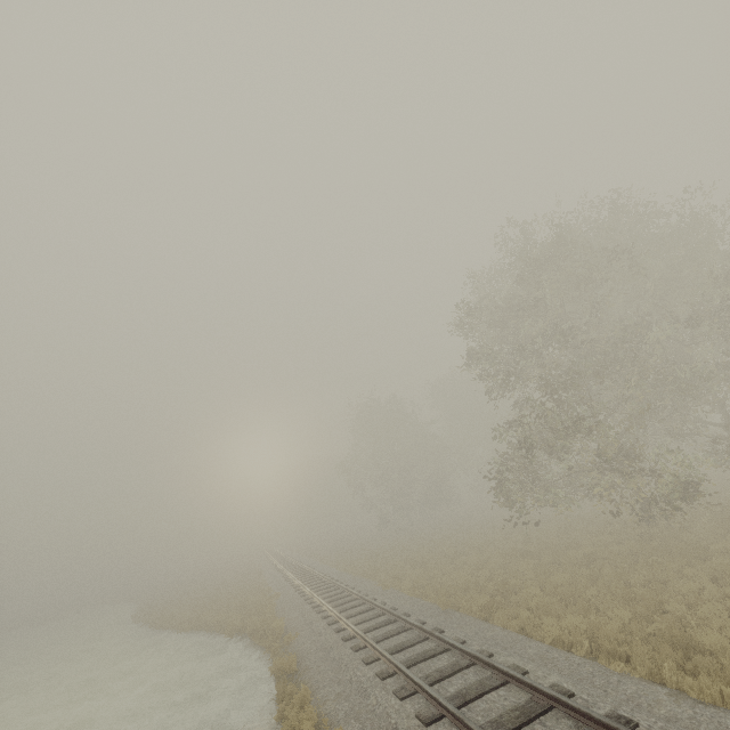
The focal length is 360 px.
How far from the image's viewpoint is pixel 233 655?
53.5 feet

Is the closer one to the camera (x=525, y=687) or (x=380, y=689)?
(x=525, y=687)

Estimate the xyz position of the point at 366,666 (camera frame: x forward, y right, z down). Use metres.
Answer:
(9.90, 0.05, 8.18)

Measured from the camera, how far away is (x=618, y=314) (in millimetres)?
21391

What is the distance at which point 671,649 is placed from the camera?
7367 mm

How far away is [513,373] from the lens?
18.0m

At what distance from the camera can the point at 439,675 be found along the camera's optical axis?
8.36 metres

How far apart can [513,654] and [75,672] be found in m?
26.1

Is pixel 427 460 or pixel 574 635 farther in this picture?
pixel 427 460

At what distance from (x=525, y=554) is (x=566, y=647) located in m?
9.76

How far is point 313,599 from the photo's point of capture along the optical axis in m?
19.4

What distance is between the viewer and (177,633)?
22734 mm

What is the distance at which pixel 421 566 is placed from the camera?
21594 millimetres

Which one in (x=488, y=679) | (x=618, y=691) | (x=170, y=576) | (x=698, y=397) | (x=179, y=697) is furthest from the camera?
(x=170, y=576)

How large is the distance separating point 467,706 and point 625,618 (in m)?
5.24

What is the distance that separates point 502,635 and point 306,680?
19.0ft

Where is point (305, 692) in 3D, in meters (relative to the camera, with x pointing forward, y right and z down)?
(9.67, -1.59, 8.69)

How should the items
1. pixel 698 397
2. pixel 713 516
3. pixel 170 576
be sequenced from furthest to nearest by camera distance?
pixel 170 576
pixel 698 397
pixel 713 516

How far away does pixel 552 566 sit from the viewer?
15.3 meters

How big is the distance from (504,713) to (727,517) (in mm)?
14994

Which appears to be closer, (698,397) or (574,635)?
(574,635)
